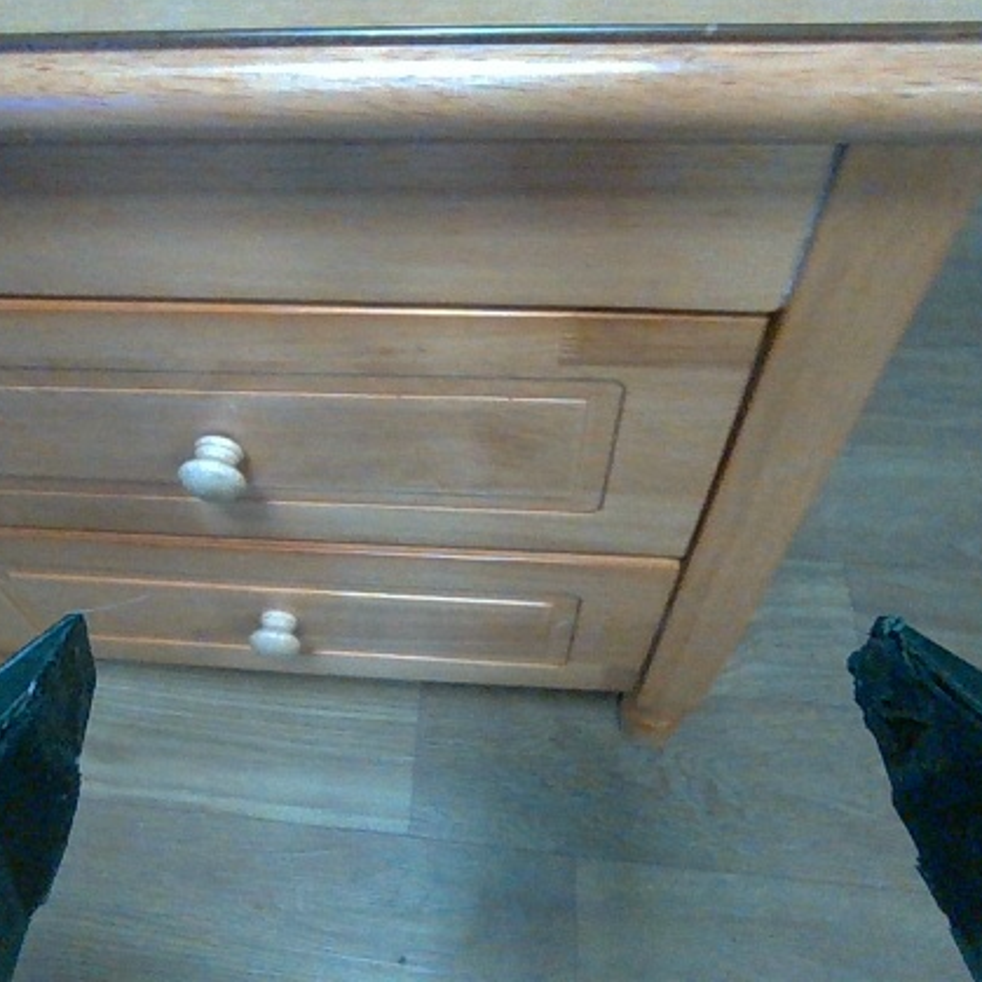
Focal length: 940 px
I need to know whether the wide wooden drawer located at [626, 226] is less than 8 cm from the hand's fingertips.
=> no
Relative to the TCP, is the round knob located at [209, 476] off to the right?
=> no
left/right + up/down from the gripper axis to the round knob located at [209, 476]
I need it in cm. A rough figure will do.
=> left by 7 cm; down by 11 cm
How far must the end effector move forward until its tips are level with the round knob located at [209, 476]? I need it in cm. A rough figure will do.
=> ~20 cm
